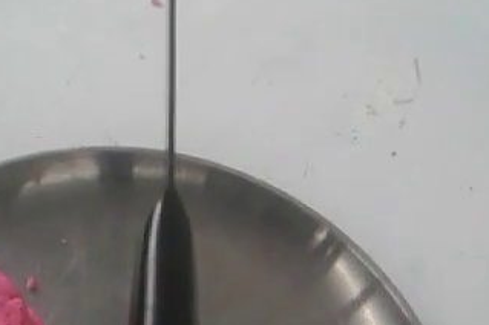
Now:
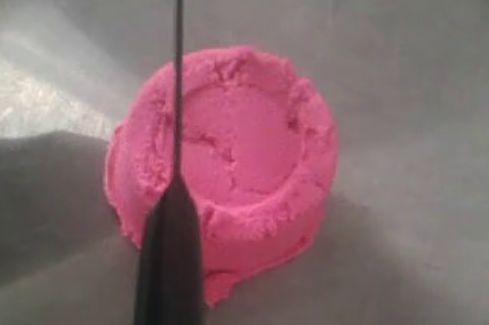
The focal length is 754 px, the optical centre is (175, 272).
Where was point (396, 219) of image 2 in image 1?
out of view
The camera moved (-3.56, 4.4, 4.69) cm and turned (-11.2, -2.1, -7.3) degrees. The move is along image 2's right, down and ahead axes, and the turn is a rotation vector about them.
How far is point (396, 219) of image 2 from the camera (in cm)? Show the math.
In image 1: out of view, so can't triangulate
Estimated depth ≈ 25.6 cm
